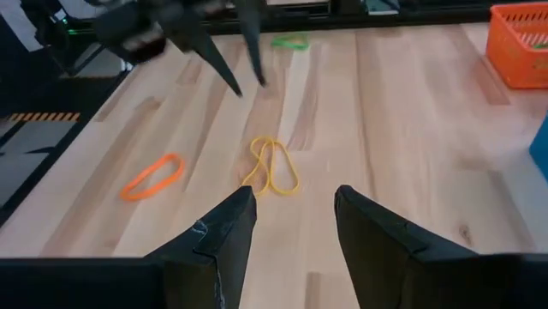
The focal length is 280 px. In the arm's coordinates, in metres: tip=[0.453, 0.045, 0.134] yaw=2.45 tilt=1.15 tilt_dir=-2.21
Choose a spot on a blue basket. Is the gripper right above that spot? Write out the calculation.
Blue basket: at (539, 146)
Going straight down, the gripper lands at: (309, 306)
Error right in the image ~ 0.224 m
Error up in the image ~ 0.119 m
Image right, in the arm's axes = (cos(yaw), sin(yaw)) = (cos(2.45), sin(2.45)) = (-0.770, 0.638)
Image up, in the arm's axes = (-sin(yaw), cos(yaw)) = (-0.638, -0.770)
Move = error right * image right + error up * image up = 0.224 * (-0.770, 0.638) + 0.119 * (-0.638, -0.770) = (-0.248, 0.051) m
New position = tip + move = (0.453, 0.045) + (-0.248, 0.051) = (0.205, 0.096) m
Length of the move = sqrt((-0.248)**2 + 0.051**2) = 0.253 m
Lined up (within 0.02 m)? 0.253 >= 0.02, so no
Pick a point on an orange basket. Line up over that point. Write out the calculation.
Orange basket: at (516, 39)
Going straight down, the gripper lands at: (309, 306)
Error right in the image ~ 0.254 m
Error up in the image ~ 0.239 m
Image right, in the arm's axes = (cos(yaw), sin(yaw)) = (cos(2.45), sin(2.45)) = (-0.770, 0.638)
Image up, in the arm's axes = (-sin(yaw), cos(yaw)) = (-0.638, -0.770)
Move = error right * image right + error up * image up = 0.254 * (-0.770, 0.638) + 0.239 * (-0.638, -0.770) = (-0.348, -0.022) m
New position = tip + move = (0.453, 0.045) + (-0.348, -0.022) = (0.105, 0.023) m
Length of the move = sqrt((-0.348)**2 + (-0.022)**2) = 0.349 m
Lined up already (within 0.02 m)? 0.349 >= 0.02, so no
